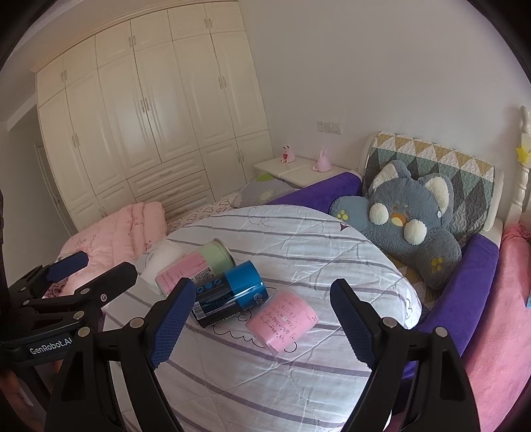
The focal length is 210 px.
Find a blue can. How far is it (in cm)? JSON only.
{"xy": [238, 290], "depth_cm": 26.3}
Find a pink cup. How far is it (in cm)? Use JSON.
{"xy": [284, 317], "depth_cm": 21.3}
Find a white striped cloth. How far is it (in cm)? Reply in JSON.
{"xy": [220, 381], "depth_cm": 19.7}
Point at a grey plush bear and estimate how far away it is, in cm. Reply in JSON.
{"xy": [404, 216], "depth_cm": 63.6}
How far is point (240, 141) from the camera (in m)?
2.033
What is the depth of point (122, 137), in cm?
147.7
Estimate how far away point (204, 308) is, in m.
0.251
